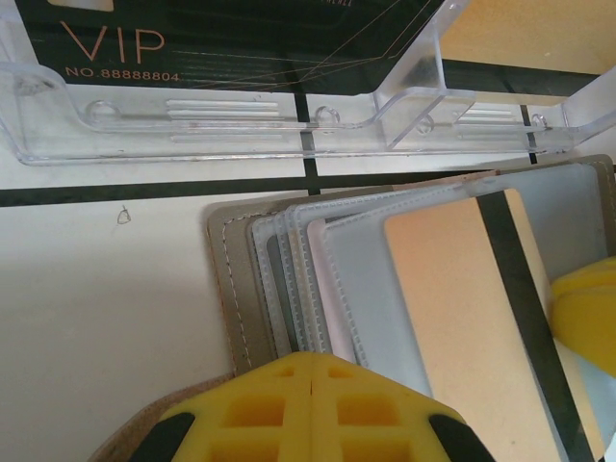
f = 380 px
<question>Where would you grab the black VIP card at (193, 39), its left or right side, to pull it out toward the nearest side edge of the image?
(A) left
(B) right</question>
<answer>A</answer>
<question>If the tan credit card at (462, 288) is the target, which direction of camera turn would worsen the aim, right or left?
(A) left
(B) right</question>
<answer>A</answer>
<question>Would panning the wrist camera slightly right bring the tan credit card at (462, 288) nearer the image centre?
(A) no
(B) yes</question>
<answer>B</answer>
